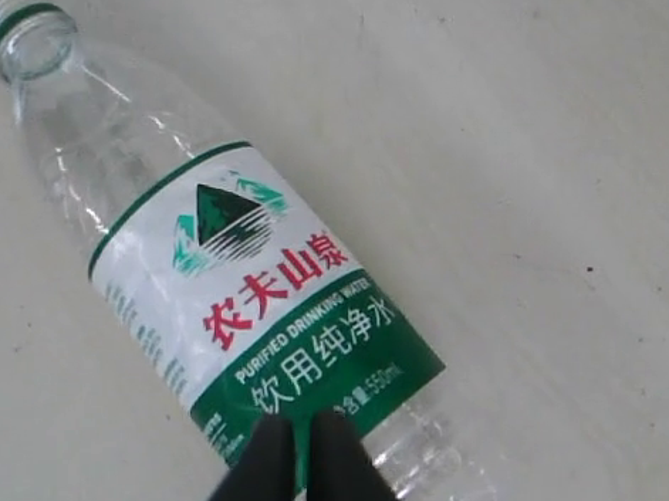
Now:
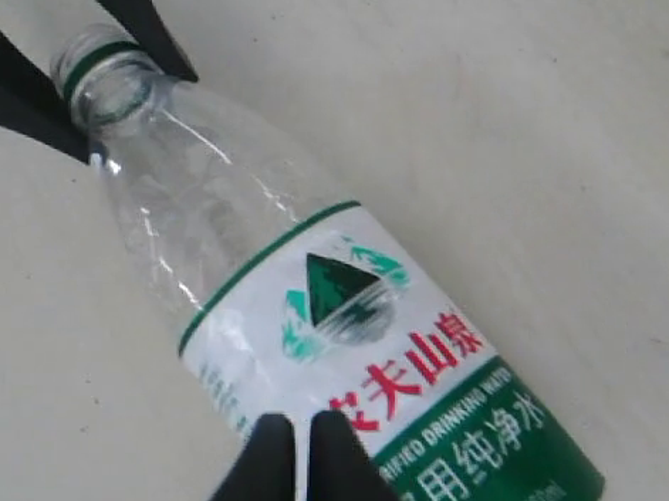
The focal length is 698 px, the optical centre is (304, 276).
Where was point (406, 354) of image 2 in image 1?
[278, 266]
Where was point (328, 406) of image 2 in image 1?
[210, 310]
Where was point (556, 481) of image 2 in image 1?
[395, 363]
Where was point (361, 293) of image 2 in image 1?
[243, 217]
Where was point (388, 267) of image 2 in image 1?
[269, 196]
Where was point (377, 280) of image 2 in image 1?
[258, 206]
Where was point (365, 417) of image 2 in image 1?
[241, 318]
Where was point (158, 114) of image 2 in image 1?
[76, 69]
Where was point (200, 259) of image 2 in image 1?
[106, 189]
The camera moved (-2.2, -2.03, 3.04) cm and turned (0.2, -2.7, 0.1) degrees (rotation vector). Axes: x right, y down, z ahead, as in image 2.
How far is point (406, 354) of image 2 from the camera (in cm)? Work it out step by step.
Same point in image 1: (278, 266)
Lens distortion: small
With the camera's turn undone = (278, 266) rotated by (-0.2, 2.7, -0.1) degrees = (311, 268)
Disparity in x = 311 - 406 = -95 px
Pixels from centre = 311 - 304 = 7 px
Depth = (focal length * move right - pixels from centre * move ahead) / disparity = (698 * (-2.2) - 7 * 3.04) / (-95) = (-1535.6 - 21.28) / (-95) = -1556.88 / (-95) = 16.4 cm
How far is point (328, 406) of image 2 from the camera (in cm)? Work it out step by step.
Same point in image 1: (210, 310)
Lens distortion: small
With the camera's turn undone = (210, 310) rotated by (-0.2, 2.7, -0.1) degrees = (243, 312)
Disparity in y = 312 - 406 = -94 px
Pixels from centre = 312 - 276 = 36 px
Depth = (focal length * move down - pixels from centre * move ahead) / disparity = (698 * (-2.03) - 36 * 3.04) / (-94) = (-1416.94 - 109.44) / (-94) = -1526.38 / (-94) = 16.2 cm
